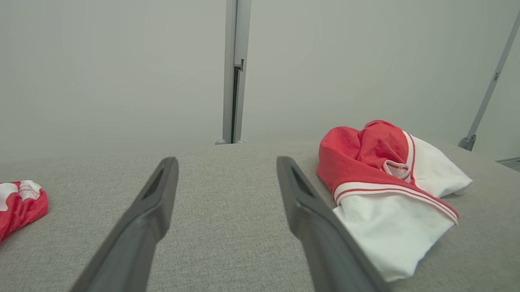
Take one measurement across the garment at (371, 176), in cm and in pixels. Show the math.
Real size ≈ 18.6 cm
Opposite edges: (326, 135), (438, 239)
Size in the image = √((438 − 326)² + (239 − 135)²) = 153 px
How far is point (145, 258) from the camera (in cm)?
7.2
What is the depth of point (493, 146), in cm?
111.3
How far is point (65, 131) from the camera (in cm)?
71.5
